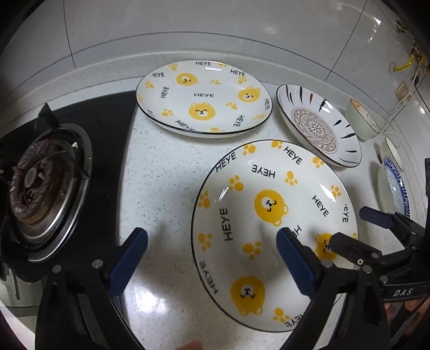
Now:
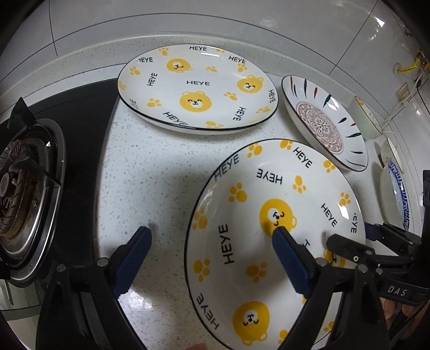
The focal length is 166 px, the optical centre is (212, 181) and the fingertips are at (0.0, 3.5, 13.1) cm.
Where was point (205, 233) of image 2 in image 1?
[208, 213]
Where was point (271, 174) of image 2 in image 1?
[265, 169]
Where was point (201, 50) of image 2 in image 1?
[206, 65]
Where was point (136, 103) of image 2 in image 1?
[152, 113]
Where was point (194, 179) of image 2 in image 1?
[201, 173]
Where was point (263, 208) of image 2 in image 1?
[258, 196]
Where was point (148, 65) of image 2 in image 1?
[161, 79]
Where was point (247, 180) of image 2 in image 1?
[243, 173]
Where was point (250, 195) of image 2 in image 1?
[246, 186]
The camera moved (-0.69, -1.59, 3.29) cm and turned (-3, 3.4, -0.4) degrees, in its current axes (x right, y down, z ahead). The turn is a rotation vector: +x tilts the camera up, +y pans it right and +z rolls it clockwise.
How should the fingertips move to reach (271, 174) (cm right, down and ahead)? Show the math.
Same point in image 1: (265, 169)
Lens distortion: too large to triangulate
Estimated depth ≈ 14.8 cm
Right of the camera ≈ 5.5 cm
Down from the camera ≈ -0.7 cm
From the fingertips = (right, down, depth) − fingertips = (5.5, -0.7, 14.8) − (0.0, 3.5, 13.1) = (5.5, -4.2, 1.7) cm
Would closing now pinch that exact spot? no
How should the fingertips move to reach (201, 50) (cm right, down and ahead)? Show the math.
Same point in image 1: (206, 65)
Lens distortion: too large to triangulate
Estimated depth ≈ 20.6 cm
Right of the camera ≈ -1.9 cm
Down from the camera ≈ -21.2 cm
From the fingertips = (right, down, depth) − fingertips = (-1.9, -21.2, 20.6) − (0.0, 3.5, 13.1) = (-1.9, -24.7, 7.5) cm
Would closing now pinch that exact spot? no
